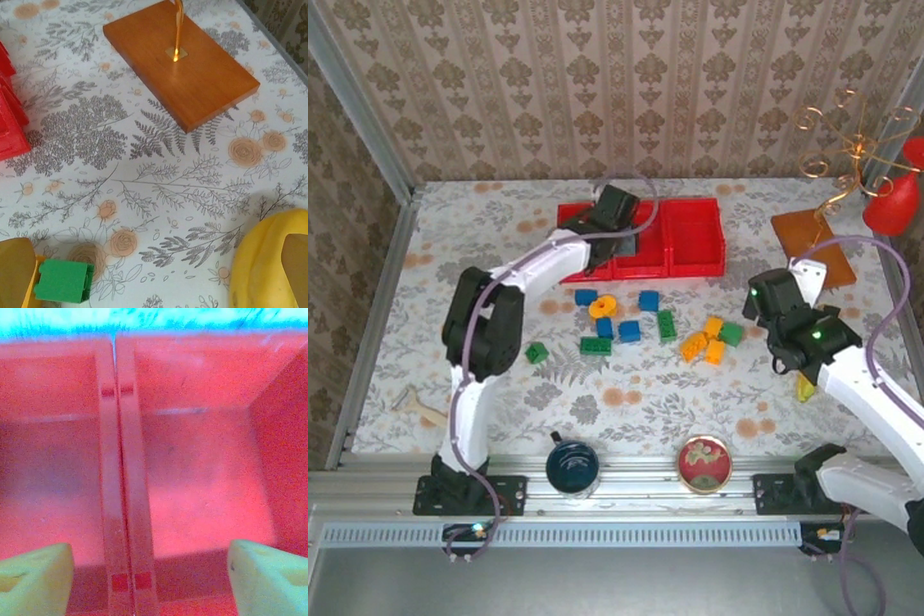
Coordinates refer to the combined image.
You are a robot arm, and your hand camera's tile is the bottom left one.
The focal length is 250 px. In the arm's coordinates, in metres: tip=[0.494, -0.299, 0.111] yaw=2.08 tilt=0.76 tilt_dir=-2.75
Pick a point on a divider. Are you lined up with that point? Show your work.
Divider: at (118, 500)
Where the gripper would land if it went straight down: (147, 552)
Offset right in the image ≈ -0.013 m
Offset up in the image ≈ 0.022 m
Image right, in the arm's axes = (cos(yaw), sin(yaw)) = (cos(2.08), sin(2.08)) = (-0.487, 0.873)
Image up, in the arm's axes = (-sin(yaw), cos(yaw)) = (-0.873, -0.487)
Move = offset right × image right + offset up × image up = -0.013 × (-0.487, 0.873) + 0.022 × (-0.873, -0.487) = (-0.013, -0.022) m
New position = tip + move = (0.494, -0.299) + (-0.013, -0.022) = (0.481, -0.321) m
Length of the move = √((-0.013)² + (-0.022)²) = 0.026 m
Lined up (within 0.02 m)? 0.026 ≥ 0.02, so no
